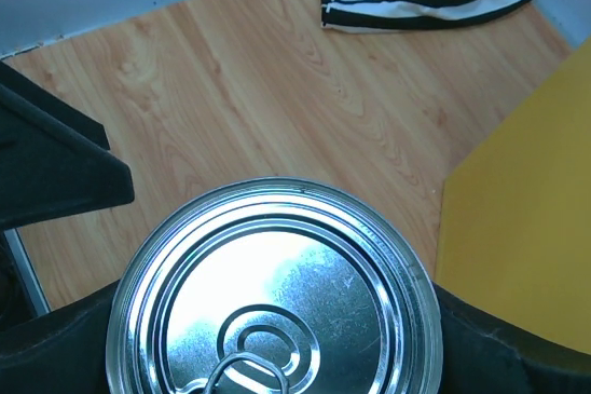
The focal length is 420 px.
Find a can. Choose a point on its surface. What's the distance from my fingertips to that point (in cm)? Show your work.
Where the fingertips would meet: pixel (277, 280), depth ≈ 14.9 cm
Can: pixel (275, 340), depth ≈ 10.4 cm
Ahead = object depth - fingertip depth = 10.4 - 14.9 = -4.5 cm
Right of the fingertips ≈ 0.1 cm
Down from the fingertips ≈ 0.9 cm
Total distance = √(ahead² + right² + down²) = √((-4.5)² + 0.1² + 0.9²) = 4.6 cm
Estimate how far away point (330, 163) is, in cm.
46.1
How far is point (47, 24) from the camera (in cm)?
50.9
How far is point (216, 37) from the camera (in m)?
0.502
